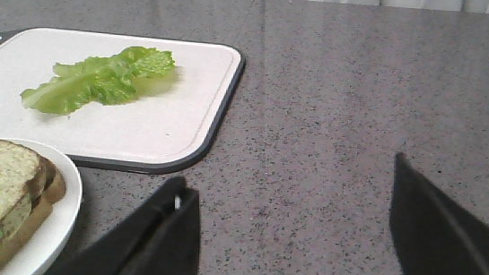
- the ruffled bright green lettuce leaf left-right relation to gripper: left
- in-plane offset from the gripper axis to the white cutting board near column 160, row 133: left 0.12m; down 0.12m
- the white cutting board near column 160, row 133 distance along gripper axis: 0.28m
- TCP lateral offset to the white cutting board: left 0.12m
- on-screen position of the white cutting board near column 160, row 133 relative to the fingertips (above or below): above
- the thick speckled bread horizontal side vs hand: left
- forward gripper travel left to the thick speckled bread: 0.17m
